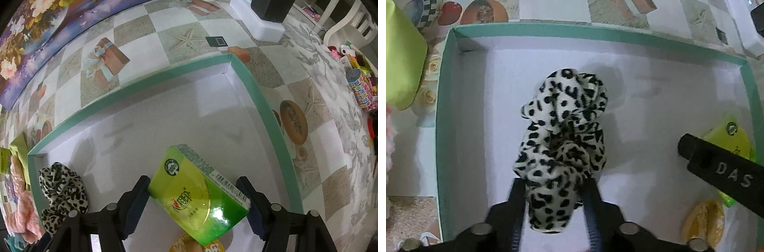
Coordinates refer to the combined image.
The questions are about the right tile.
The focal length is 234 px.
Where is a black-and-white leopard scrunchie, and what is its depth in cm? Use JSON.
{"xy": [563, 138], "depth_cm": 13.2}
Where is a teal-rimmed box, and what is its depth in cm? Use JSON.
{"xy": [443, 107], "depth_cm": 13.0}
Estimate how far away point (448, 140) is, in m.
0.139
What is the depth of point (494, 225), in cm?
8.2
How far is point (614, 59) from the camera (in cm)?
18.2
